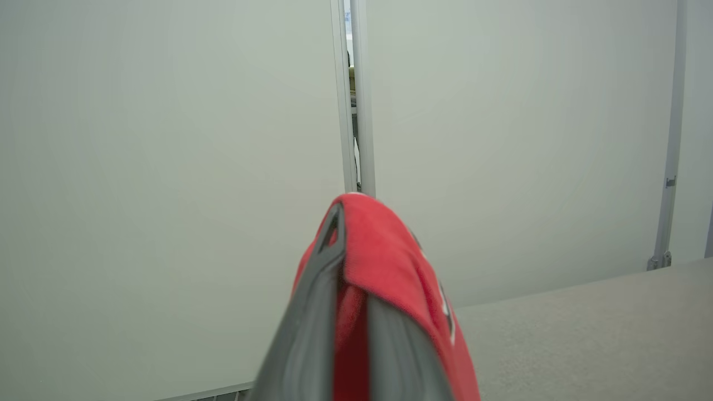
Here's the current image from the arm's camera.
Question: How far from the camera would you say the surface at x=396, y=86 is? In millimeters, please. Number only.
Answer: 648

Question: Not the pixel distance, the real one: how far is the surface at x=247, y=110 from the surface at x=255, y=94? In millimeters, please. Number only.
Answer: 39

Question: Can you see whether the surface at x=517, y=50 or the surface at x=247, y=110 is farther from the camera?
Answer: surface at x=517, y=50

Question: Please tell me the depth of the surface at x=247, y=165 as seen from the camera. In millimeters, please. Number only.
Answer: 612

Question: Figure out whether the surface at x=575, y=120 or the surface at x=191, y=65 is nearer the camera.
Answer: surface at x=191, y=65

